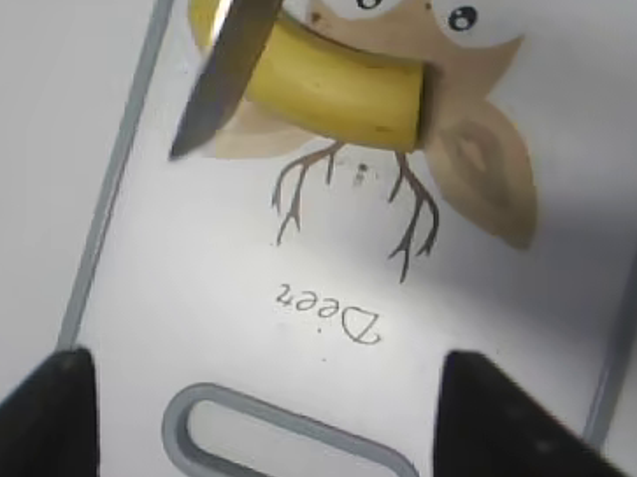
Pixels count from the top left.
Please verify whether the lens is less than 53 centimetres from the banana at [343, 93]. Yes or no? Yes.
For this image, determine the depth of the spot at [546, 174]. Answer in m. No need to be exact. 0.34
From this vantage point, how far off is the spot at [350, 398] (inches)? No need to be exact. 14
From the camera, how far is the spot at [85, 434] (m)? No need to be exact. 0.11
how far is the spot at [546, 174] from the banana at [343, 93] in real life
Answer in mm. 87
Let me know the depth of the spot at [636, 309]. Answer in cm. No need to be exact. 34
